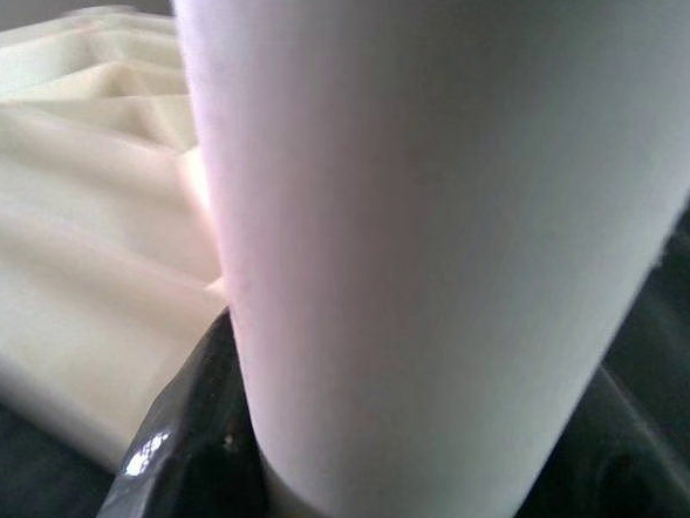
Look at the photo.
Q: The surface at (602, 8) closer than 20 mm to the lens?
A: No
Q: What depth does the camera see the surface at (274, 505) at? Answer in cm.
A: ~6 cm
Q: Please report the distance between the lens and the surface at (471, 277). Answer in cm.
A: ~5 cm
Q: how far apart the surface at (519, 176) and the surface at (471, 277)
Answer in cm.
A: ~1 cm
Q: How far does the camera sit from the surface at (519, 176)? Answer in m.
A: ~0.04 m
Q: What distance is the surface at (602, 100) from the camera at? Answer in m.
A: ~0.04 m
